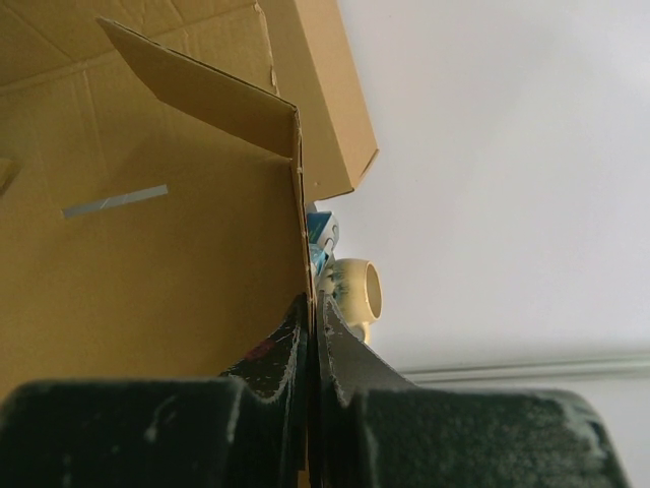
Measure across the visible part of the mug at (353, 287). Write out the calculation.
Real size ~ 10.4 cm
Endpoints: (334, 262), (378, 318)
Apparent size = sqrt((378 - 334)**2 + (318 - 262)**2) = 71 px
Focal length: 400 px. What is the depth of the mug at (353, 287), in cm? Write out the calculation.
Distance from the camera = focal length * real size / apparent size = 400 * 10.4 / 71 = 58.6 cm
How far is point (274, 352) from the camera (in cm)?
9.0
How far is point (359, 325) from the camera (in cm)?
54.6
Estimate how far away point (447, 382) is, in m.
0.794
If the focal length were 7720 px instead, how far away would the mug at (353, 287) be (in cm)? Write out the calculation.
Distance from the camera = focal length * real size / apparent size = 7720 * 10.4 / 71 = 1130.8 cm
